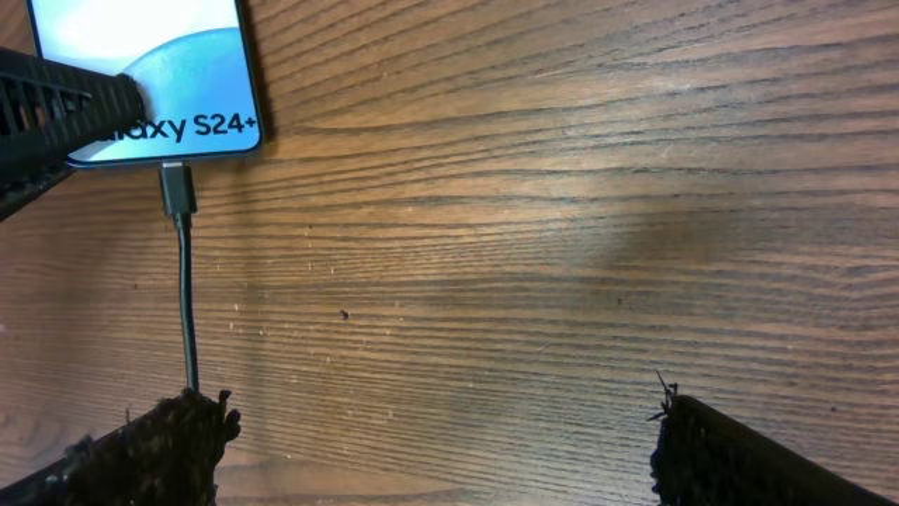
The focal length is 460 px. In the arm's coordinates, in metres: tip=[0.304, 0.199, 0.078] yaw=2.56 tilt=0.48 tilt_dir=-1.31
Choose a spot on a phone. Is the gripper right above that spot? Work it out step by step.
Phone: pixel (166, 41)
Going straight down, the gripper lands at: (527, 318)
Offset right in the picture ≈ -0.150 m
Offset up in the picture ≈ 0.111 m
Picture right, in the arm's axes = (cos(yaw), sin(yaw)) = (cos(2.56), sin(2.56)) = (-0.836, 0.549)
Picture up, in the arm's axes = (-sin(yaw), cos(yaw)) = (-0.549, -0.836)
Move = offset right × picture right + offset up × picture up = -0.150 × (-0.836, 0.549) + 0.111 × (-0.549, -0.836) = (0.064, -0.175) m
Goal = tip + move = (0.304, 0.199) + (0.064, -0.175) = (0.368, 0.024) m
Length of the move = √(0.064² + (-0.175)²) = 0.186 m
Lined up (within 0.02 m)? 0.186 ≥ 0.02, so no
